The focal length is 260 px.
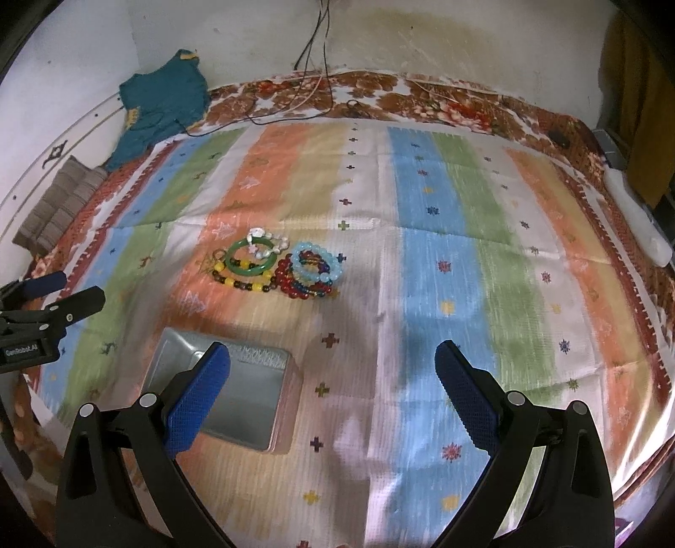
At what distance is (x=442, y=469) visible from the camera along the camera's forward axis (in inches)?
7.36

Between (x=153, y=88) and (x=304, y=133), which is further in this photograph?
(x=153, y=88)

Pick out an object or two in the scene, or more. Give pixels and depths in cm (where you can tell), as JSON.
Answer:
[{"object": "green bangle", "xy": [249, 258]}, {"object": "yellow-and-brown bead string", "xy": [241, 280]}, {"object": "pale charm bracelet", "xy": [267, 243]}, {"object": "silver metal box", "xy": [245, 405], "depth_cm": 23.4}, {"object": "light blue bead bracelet", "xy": [317, 261]}]

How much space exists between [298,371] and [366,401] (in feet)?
0.242

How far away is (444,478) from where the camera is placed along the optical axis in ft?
0.592

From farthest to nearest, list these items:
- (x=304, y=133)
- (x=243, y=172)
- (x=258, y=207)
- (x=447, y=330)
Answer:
(x=304, y=133), (x=243, y=172), (x=258, y=207), (x=447, y=330)

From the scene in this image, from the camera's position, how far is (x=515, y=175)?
470mm

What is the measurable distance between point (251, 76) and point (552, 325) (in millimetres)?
1212

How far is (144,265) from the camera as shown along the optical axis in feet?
1.139

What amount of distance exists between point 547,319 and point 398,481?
11.39 inches

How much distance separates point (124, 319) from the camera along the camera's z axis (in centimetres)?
28.5

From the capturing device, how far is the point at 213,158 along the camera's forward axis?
0.524m

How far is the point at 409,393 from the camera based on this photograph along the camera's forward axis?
23.6cm

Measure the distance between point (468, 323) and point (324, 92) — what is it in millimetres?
807

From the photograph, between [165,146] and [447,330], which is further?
[165,146]

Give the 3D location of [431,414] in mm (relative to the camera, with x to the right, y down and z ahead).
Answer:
(95, 140, 223)

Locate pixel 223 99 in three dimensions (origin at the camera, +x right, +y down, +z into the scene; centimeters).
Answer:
(-42.2, -65.9, 73.9)

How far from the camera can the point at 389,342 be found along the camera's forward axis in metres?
0.273
